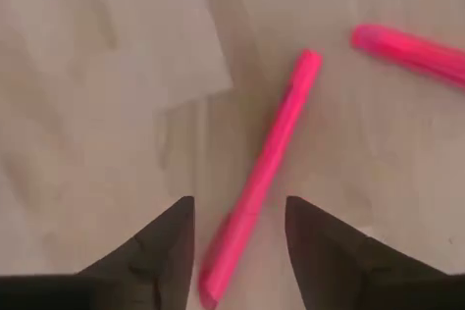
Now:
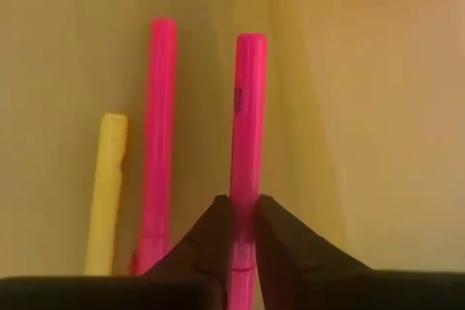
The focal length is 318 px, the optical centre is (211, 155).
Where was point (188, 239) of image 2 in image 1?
on the gripper
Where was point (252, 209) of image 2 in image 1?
on the gripper
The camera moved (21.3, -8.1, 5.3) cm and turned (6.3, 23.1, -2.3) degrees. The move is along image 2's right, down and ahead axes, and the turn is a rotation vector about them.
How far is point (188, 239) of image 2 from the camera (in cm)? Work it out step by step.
In image 1: it moves with the camera, so can't triangulate
Depth by eye: about 7.2 cm
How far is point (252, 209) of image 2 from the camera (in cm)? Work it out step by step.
In image 1: it moves with the camera, so can't triangulate
Depth by eye: about 9.9 cm
